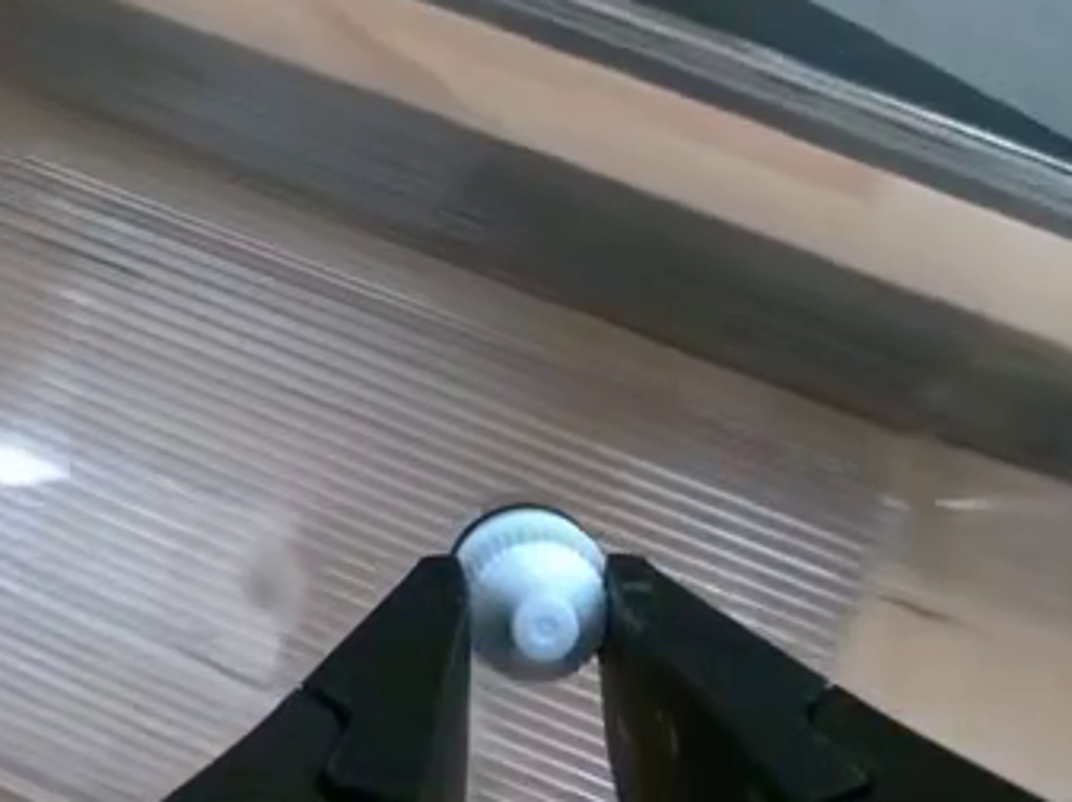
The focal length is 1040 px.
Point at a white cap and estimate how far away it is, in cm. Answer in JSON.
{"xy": [523, 583], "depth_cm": 10.5}
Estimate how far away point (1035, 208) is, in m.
0.187
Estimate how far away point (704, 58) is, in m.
0.197
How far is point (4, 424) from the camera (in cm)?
20.5
